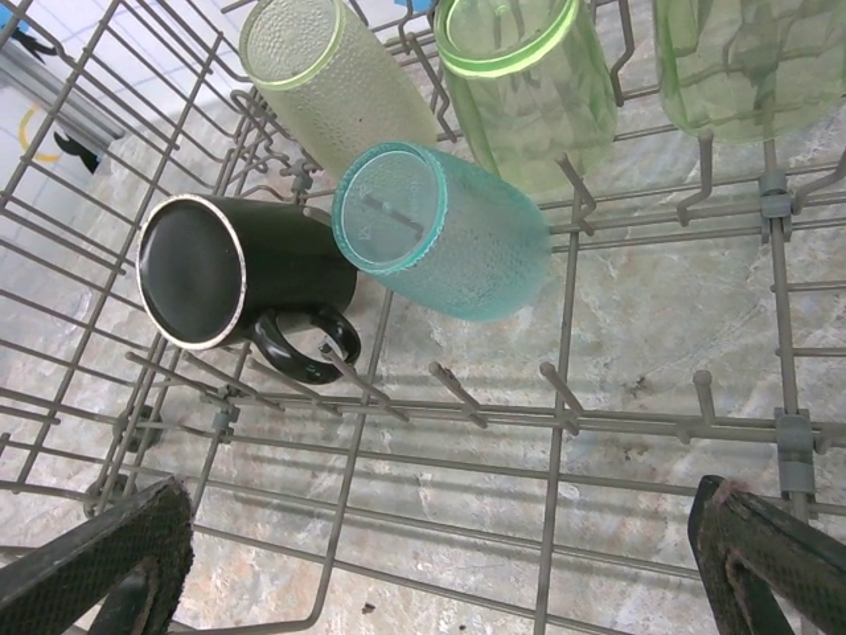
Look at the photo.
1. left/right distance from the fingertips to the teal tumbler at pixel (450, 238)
0.5 cm right
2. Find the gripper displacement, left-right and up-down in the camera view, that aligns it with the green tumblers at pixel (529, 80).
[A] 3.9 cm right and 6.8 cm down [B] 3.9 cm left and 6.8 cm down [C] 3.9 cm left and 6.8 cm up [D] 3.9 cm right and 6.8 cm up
D
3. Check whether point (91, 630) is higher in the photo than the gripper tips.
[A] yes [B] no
B
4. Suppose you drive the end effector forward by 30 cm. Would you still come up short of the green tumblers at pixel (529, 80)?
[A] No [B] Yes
A
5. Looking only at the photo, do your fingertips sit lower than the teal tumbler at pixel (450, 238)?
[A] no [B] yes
B
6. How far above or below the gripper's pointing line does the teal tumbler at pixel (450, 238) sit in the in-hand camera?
1.3 cm up
